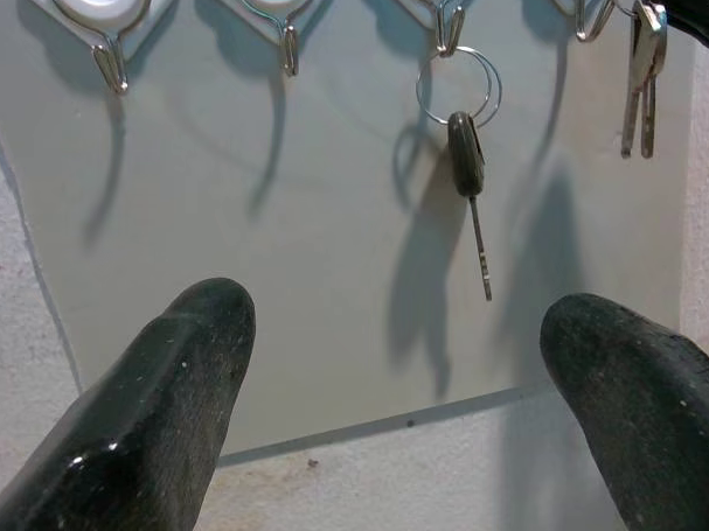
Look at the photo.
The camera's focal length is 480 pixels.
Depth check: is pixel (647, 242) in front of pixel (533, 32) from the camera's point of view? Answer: No
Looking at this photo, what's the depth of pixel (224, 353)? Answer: The camera is 8.5cm from pixel (224, 353).
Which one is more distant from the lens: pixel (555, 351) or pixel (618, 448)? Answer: The farther one is pixel (555, 351).
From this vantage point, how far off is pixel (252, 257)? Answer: Depth: 20.1cm.
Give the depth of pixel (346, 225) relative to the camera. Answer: Close to 20.5cm.
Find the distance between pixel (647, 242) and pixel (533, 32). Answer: Just about 11.9cm.
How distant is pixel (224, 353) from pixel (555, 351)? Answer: Roughly 6.6cm.
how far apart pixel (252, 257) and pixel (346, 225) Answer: roughly 4.2cm
